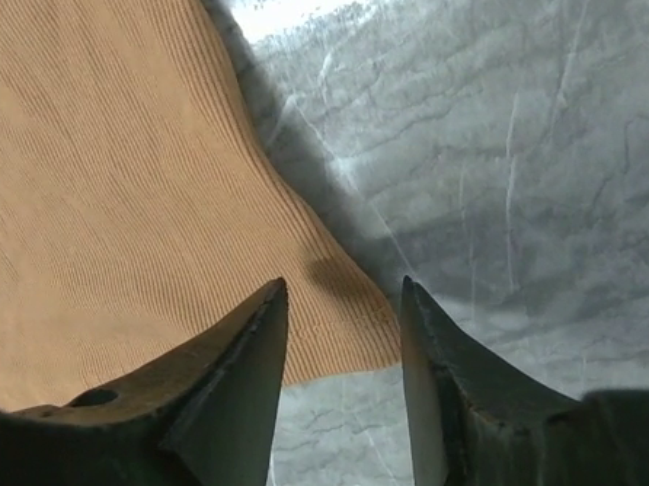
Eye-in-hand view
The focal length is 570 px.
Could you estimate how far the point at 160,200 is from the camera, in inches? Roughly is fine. About 7 in
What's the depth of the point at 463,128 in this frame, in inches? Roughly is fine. About 5 in
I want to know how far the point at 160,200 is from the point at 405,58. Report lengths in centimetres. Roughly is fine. About 9 cm
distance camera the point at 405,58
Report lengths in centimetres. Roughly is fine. About 13 cm
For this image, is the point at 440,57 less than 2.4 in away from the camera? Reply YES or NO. NO
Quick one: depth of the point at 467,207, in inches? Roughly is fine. About 6 in
